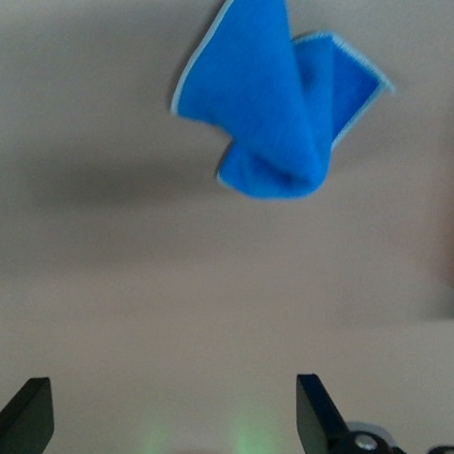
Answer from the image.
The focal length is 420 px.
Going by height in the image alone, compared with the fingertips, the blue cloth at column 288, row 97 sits higher.
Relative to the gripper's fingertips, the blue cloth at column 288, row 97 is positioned 7 centimeters to the right, 13 centimeters up and 12 centimeters forward.
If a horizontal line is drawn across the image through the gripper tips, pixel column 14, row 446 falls below it.
